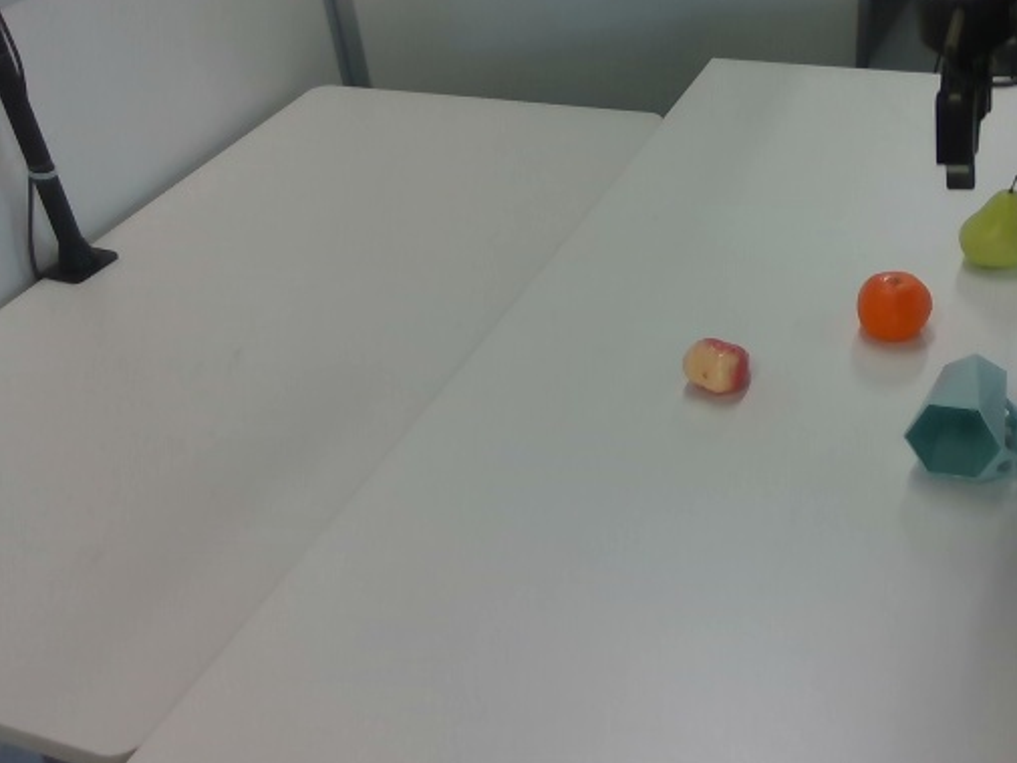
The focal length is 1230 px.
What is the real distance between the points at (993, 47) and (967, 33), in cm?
2.5
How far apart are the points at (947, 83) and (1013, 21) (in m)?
0.062
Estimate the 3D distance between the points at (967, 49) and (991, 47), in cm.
1.8
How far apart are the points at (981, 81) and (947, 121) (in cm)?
4.8
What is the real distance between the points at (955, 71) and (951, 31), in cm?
3.4
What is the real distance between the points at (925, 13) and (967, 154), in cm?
10.7
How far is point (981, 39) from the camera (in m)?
0.876
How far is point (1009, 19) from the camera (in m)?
0.874
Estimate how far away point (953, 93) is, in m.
0.887
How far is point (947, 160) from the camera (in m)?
0.919
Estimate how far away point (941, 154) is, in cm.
91.7
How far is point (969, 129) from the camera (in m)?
0.895
